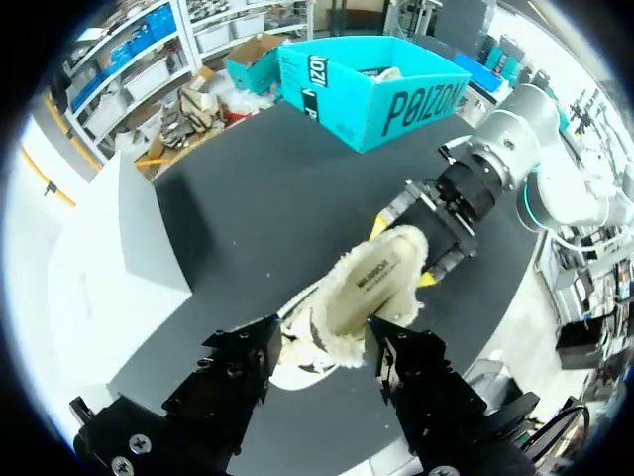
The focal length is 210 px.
Which lies at a shorter distance from the camera: the spot at (175, 232) or the spot at (153, 174)?
The spot at (175, 232) is closer.
Not the pixel distance, the real one: how far is the spot at (267, 91) from the spot at (153, 174) (inches)?
46.2 inches
Length of the straight line joining the spot at (172, 368) and the spot at (151, 254) (inches)?
Roughly 7.2 inches.
